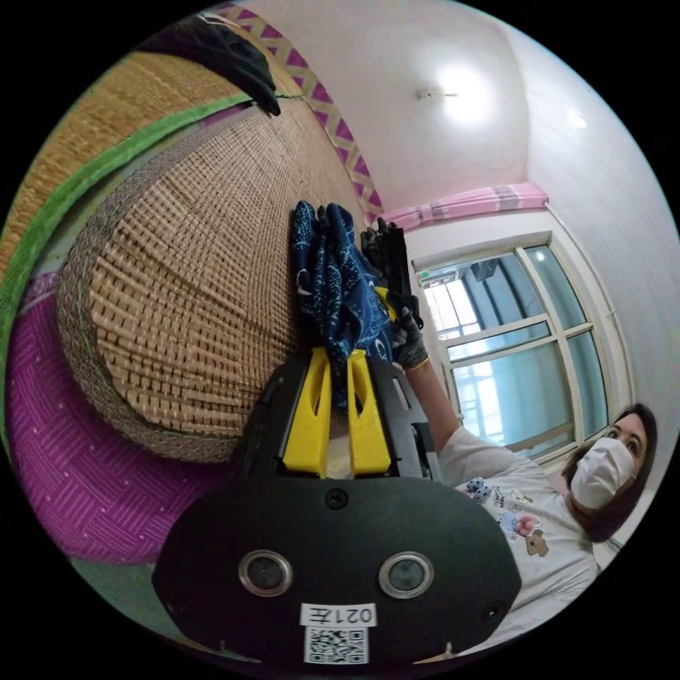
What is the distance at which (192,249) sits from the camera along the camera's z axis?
0.109 m

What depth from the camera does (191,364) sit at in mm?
100

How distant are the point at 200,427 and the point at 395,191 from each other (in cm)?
274.6

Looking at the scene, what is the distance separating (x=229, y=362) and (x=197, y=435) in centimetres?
5.7

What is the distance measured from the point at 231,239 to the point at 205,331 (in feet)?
0.316

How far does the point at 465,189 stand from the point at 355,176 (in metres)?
1.366

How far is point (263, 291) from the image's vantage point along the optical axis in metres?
0.187

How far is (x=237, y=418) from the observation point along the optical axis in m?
0.124

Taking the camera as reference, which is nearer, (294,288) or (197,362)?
(197,362)

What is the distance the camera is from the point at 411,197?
1.972 m

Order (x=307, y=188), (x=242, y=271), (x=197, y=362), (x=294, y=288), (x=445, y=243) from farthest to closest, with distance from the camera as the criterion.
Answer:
(x=445, y=243), (x=307, y=188), (x=294, y=288), (x=242, y=271), (x=197, y=362)

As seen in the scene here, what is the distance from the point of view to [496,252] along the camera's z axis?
5.866ft

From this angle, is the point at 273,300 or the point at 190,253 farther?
the point at 273,300

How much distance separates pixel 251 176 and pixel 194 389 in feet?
0.863

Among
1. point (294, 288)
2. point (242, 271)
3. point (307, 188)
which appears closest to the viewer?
point (242, 271)

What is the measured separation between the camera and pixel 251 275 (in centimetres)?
17.4

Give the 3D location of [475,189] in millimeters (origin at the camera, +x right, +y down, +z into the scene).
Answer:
(1633, -1942, 1666)

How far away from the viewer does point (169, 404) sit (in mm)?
80

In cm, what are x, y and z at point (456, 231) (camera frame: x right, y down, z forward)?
(130.7, -133.5, 186.1)

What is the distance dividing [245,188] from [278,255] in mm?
96

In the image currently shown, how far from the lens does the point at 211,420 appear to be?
0.340ft

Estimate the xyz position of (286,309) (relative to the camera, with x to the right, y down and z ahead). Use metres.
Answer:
(-0.066, -0.044, 0.223)

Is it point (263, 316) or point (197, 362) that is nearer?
point (197, 362)
